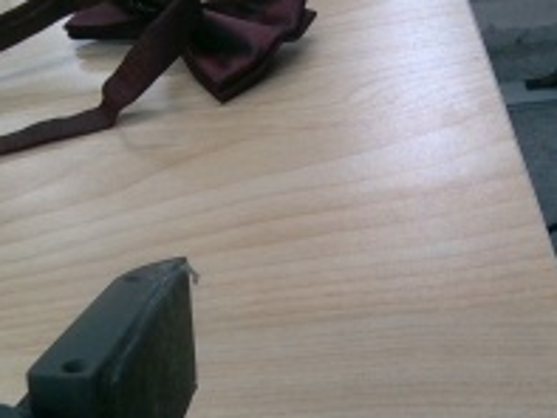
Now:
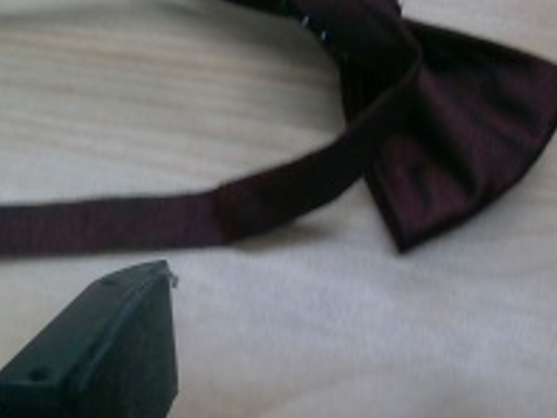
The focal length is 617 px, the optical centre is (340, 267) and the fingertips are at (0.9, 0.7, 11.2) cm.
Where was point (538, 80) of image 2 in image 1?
[284, 2]
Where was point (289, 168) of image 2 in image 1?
[132, 52]
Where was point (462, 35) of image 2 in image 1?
out of view
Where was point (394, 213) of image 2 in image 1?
[204, 73]
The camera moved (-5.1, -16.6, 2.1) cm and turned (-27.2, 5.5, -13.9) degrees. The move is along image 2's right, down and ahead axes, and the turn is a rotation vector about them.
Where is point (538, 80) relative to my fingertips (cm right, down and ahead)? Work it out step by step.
In image 1: (284, 2)
Lens distortion: small
Corrected for the turn = (284, 2) rotated by (27.2, -5.5, 13.9) degrees = (327, -503)
Parallax in y = -503 − 80 = -583 px
Pixels from centre = -503 − 267 = -770 px
Depth = (focal length × move down − pixels from centre × move ahead) ÷ parallax = (617 × (-16.6) − (-770) × 2.1) ÷ (-583) = (-10242.2 − (-1617)) ÷ (-583) = -8625.2 ÷ (-583) = 14.8 cm
Right of the camera = (x − centre x) × depth ÷ focal length = (538 − 340) × 14.8 ÷ 617 = 4.7 cm
Down from the camera = (y − centre y) × depth ÷ focal length = (80 − 267) × 14.8 ÷ 617 = -4.5 cm
Offset = (right, down, depth) − fingertips = (4.7, -4.5, 14.8) − (0.9, 0.7, 11.2) = (3.8, -5.2, 3.6) cm
Would the fingertips close on that exact spot? no
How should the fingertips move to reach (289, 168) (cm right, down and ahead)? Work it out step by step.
In image 1: (132, 52)
Lens distortion: small
Corrected for the turn = (132, 52) rotated by (27.2, -5.5, 13.9) degrees = (93, -487)
Parallax in y = -487 − 168 = -655 px
Pixels from centre = -487 − 267 = -754 px
Depth = (focal length × move down − pixels from centre × move ahead) ÷ parallax = (617 × (-16.6) − (-754) × 2.1) ÷ (-655) = (-10242.2 − (-1583.4)) ÷ (-655) = -8658.8 ÷ (-655) = 13.2 cm
Right of the camera = (x − centre x) × depth ÷ focal length = (289 − 340) × 13.2 ÷ 617 = -1.1 cm
Down from the camera = (y − centre y) × depth ÷ focal length = (168 − 267) × 13.2 ÷ 617 = -2.1 cm
Offset = (right, down, depth) − fingertips = (-1.1, -2.1, 13.2) − (0.9, 0.7, 11.2) = (-2.0, -2.8, 2.0) cm
Would the fingertips close on that exact spot? no
